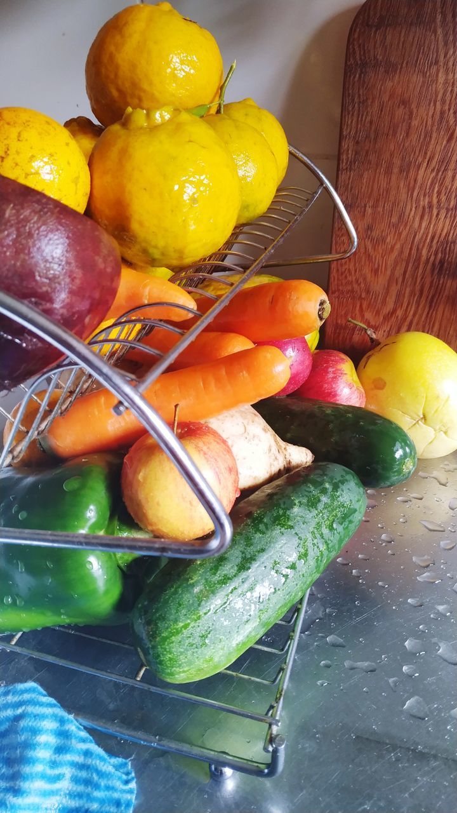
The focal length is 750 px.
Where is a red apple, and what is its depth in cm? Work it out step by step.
Position in the image: (171, 487)
Edges: (132, 516), (228, 446)
Span in pixels = √((228 − 132)² + (516 − 446)²) = 119 px
Physical span ≈ 6.6 cm
Depth = focal length × physical span / span in pixels = 750 × 6.6 / 119 = 41.6 cm
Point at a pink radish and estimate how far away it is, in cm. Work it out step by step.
Position in the image: (296, 361)
Edges: (291, 339), (298, 388)
Span in pixels = √((298 − 291)² + (388 − 339)²) = 49 px
Physical span ≈ 3.9 cm
Depth = focal length × physical span / span in pixels = 750 × 3.9 / 49 = 59.7 cm
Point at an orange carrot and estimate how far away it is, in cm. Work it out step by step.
Position in the image: (165, 394)
Edges: (44, 443), (288, 362)
Span in pixels = √((288 − 44)² + (443 − 362)²) = 257 px
Physical span ≈ 16.4 cm
Depth = focal length × physical span / span in pixels = 750 × 16.4 / 257 = 47.9 cm
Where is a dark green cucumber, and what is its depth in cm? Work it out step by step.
Position in the image: (247, 574)
Edges: (148, 665), (355, 475)
Span in pixels = √((355 − 148)² + (665 − 475)²) = 281 px
Physical span ≈ 15.6 cm
Depth = focal length × physical span / span in pixels = 750 × 15.6 / 281 = 41.6 cm
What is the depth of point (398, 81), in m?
0.611
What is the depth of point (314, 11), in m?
0.616
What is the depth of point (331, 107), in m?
0.653
